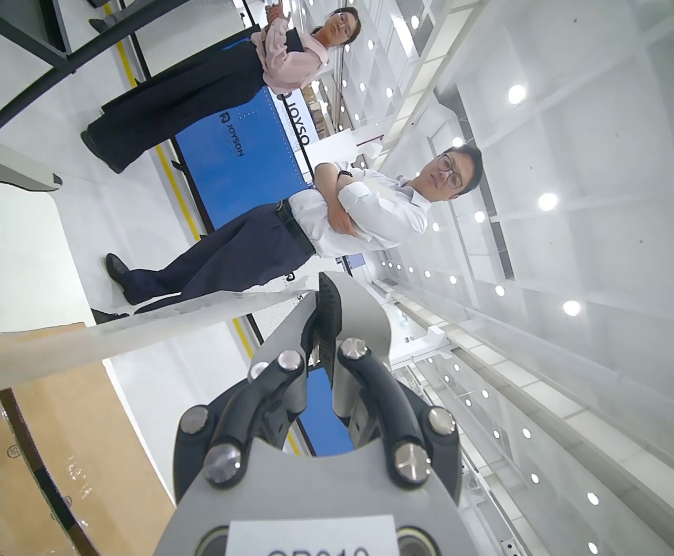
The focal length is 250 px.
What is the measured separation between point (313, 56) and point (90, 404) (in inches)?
61.30

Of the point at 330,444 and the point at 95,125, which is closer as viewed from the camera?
the point at 95,125

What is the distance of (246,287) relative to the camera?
989 millimetres

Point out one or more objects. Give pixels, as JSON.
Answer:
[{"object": "clear tape strip", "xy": [179, 320]}]

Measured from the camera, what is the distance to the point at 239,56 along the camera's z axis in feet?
3.856

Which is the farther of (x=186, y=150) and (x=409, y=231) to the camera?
(x=186, y=150)

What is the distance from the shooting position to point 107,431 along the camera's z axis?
27.2cm

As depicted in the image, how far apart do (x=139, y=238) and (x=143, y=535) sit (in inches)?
61.14

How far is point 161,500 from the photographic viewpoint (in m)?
0.297

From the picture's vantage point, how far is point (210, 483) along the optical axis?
0.174ft

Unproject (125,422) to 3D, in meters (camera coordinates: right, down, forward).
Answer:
(-0.243, 0.170, 0.296)

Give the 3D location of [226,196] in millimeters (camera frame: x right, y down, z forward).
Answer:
(-781, -630, 1919)

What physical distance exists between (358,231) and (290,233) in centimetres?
24.1

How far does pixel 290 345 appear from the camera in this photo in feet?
0.299

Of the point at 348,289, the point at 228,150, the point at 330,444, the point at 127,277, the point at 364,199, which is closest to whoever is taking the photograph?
the point at 348,289

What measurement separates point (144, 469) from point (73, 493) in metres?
0.095

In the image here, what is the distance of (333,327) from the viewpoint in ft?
0.330

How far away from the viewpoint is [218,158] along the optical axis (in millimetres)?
1866
